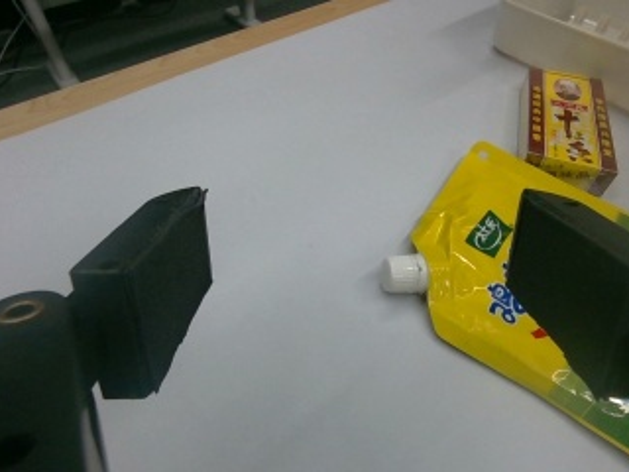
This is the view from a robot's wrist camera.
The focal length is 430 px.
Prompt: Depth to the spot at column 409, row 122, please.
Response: 339 millimeters

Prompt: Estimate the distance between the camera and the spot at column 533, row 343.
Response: 206 millimeters

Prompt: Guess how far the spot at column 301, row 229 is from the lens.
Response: 267 millimeters

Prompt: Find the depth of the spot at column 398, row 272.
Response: 224 millimeters

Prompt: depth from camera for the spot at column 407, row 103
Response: 357 millimeters

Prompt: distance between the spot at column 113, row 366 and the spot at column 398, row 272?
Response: 167 millimeters

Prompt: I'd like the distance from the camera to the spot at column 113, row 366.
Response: 78 millimeters

